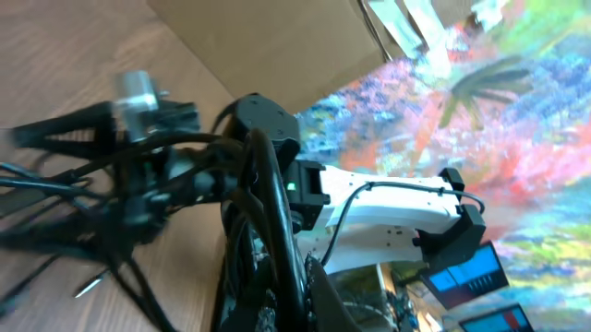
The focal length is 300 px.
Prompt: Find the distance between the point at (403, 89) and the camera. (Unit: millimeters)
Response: 917 mm

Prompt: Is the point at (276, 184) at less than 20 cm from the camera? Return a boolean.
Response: true

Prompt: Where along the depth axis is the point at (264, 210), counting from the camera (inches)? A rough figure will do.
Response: 3 in

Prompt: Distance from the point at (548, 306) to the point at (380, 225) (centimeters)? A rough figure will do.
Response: 241 cm

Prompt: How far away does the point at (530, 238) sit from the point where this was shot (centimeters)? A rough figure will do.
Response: 145 cm

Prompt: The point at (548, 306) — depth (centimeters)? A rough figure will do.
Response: 204 cm

